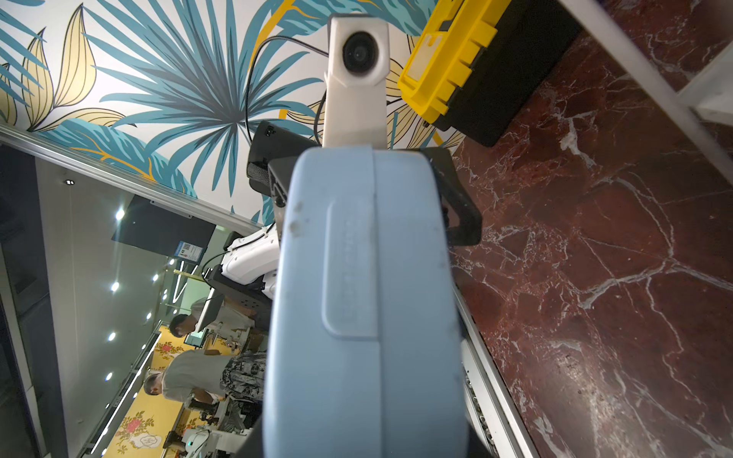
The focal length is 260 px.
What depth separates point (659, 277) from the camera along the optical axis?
23.0 centimetres

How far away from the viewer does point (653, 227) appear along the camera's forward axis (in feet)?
0.806

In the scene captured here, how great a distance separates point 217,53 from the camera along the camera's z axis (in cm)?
51.1

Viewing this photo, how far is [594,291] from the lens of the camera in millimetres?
269

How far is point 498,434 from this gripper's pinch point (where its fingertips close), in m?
0.321

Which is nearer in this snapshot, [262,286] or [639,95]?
[639,95]

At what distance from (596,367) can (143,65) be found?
0.827 m

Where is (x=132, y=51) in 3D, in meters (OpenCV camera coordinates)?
(-0.441, -0.314, 0.497)

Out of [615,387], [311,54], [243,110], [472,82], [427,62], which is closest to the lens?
[615,387]

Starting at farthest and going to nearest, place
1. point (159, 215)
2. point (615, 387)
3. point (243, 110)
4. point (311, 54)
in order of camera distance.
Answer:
point (159, 215)
point (243, 110)
point (311, 54)
point (615, 387)

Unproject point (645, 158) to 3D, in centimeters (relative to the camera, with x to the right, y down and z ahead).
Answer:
(29.8, -6.6, 26.9)

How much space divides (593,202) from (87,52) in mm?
865

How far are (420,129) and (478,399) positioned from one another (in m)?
0.518

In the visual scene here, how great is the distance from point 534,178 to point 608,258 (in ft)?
0.478

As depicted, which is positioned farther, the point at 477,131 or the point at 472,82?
the point at 477,131

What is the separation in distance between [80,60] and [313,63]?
0.448 metres

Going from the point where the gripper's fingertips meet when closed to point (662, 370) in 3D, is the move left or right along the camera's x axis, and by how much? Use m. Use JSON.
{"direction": "right", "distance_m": 0.248}

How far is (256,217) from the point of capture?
72.7 centimetres

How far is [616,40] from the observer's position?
0.108 m

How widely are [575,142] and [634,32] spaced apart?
13.5cm

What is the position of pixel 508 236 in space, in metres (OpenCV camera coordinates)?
(0.221, 0.015, 0.384)

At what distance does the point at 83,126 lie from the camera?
564 mm

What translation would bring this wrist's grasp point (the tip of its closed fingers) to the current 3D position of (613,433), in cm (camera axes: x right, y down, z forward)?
(22.0, 11.8, 12.9)

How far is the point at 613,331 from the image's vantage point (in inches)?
9.68

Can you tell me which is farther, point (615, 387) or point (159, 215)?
point (159, 215)

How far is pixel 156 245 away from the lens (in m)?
0.776

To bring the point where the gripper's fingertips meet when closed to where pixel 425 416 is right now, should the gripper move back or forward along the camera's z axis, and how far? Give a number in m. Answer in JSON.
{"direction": "back", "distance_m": 0.042}
